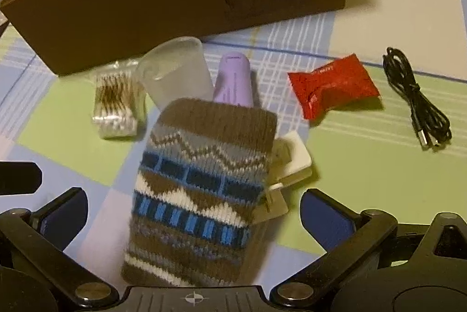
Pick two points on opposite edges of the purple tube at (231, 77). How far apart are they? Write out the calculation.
Real size: about 2.9 cm
Edge pixels: (216, 76), (251, 80)
Size in pixels = sqrt((251 - 216)^2 + (80 - 76)^2) = 35 px
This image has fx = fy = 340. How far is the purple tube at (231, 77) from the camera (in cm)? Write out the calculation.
Distance = focal length * real size / size in pixels = 340 * 2.9 / 35 = 28.2 cm
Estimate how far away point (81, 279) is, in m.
0.061
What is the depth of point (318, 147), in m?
0.256
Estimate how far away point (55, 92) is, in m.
0.375
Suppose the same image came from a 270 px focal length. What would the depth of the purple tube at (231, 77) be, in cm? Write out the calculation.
Distance = focal length * real size / size in pixels = 270 * 2.9 / 35 = 22.4 cm
